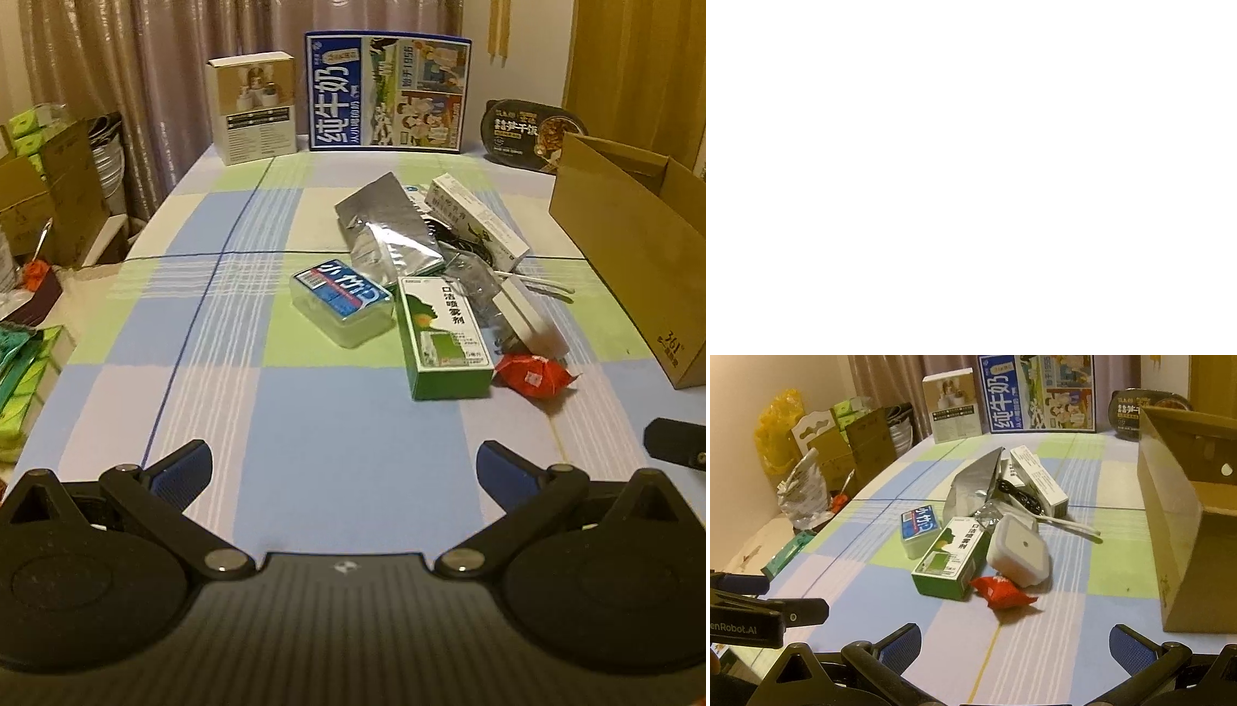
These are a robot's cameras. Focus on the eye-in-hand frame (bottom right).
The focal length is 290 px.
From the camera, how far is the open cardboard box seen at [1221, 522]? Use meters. 0.154 meters
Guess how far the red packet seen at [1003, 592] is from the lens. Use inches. 10.4 inches
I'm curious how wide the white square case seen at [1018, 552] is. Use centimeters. 7.0 centimeters
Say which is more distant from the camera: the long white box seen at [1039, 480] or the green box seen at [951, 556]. The long white box
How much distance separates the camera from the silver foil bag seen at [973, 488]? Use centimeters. 39.6 centimeters
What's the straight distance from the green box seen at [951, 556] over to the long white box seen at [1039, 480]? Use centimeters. 16.6 centimeters
